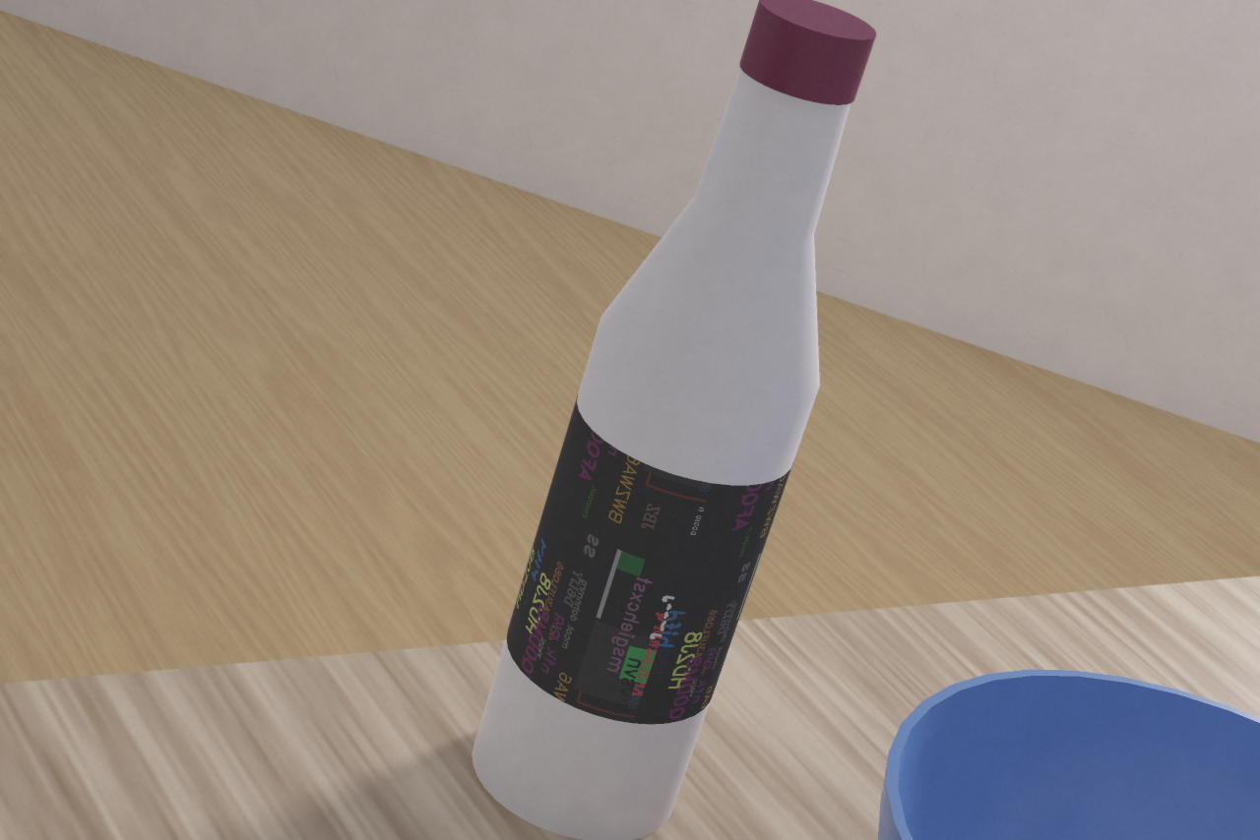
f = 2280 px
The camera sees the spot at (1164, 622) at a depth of 85 cm.
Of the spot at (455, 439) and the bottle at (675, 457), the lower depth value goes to the bottle at (675, 457).
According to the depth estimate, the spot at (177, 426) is 273 cm from the camera.
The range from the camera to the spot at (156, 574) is 243 cm.
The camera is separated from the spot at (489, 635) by 250 cm.
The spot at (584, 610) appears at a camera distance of 60 cm.
